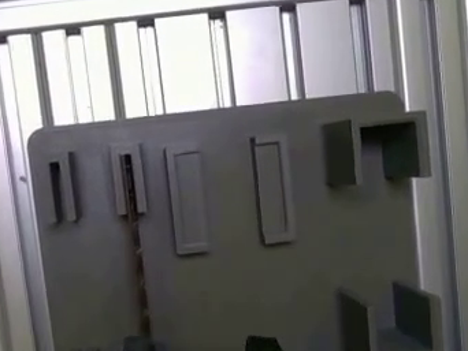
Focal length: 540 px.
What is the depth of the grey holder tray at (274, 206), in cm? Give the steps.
Actual size ≈ 20.5 cm
Edges: (51, 317), (415, 278)
Size in pixels = √((415 - 51)² + (317 - 278)²) = 366 px
Distance from the camera = focal length · actual size / size in pixels = 540 · 20.5 / 366 = 30.2 cm
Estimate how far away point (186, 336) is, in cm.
29.9
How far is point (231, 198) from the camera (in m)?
0.29
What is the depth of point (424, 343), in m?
0.28
